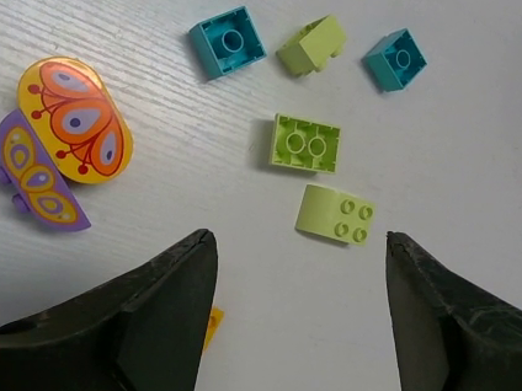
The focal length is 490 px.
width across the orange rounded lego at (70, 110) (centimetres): 3.7
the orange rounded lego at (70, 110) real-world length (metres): 0.063
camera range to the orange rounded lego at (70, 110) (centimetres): 22.9
